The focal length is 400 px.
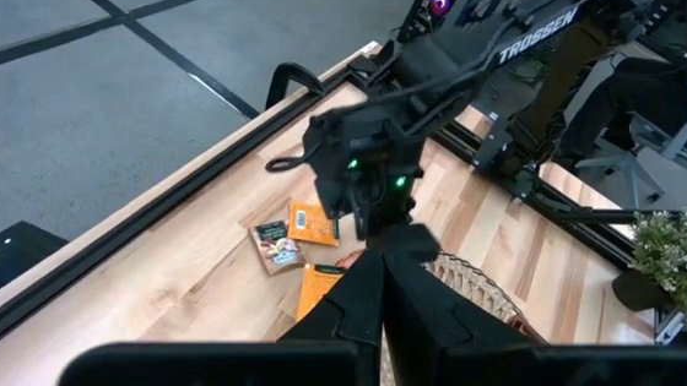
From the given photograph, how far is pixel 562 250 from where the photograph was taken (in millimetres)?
722

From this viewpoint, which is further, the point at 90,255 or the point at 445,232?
the point at 445,232

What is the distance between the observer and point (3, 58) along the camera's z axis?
1.62 metres

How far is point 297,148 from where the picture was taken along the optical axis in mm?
665

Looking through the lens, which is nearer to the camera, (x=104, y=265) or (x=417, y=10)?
(x=104, y=265)

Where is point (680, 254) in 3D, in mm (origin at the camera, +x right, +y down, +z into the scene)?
(490, 89, 565)

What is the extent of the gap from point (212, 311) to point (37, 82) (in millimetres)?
1675

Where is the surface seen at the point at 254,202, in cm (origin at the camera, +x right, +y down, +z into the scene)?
(-12.8, 1.4, 57.3)

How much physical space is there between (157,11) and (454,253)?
2155mm

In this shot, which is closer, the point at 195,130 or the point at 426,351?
the point at 426,351

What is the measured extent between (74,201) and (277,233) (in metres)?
1.16

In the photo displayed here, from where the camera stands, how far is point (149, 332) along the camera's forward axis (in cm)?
42.7

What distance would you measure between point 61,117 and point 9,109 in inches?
6.69

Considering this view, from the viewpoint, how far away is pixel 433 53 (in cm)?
35.8

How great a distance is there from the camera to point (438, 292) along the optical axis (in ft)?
0.25

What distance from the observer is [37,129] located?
1478mm

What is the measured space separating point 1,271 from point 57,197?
0.74m

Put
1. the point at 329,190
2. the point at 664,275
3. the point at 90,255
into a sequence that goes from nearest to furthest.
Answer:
the point at 329,190 → the point at 90,255 → the point at 664,275

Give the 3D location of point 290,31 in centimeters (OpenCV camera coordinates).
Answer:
(-32.0, -97.1, 239.5)

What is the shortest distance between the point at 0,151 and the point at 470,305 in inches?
70.66

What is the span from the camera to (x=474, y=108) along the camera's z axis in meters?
0.91

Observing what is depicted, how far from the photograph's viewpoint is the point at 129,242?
1.568ft

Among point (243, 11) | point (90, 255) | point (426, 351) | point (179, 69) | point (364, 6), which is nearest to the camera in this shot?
point (426, 351)
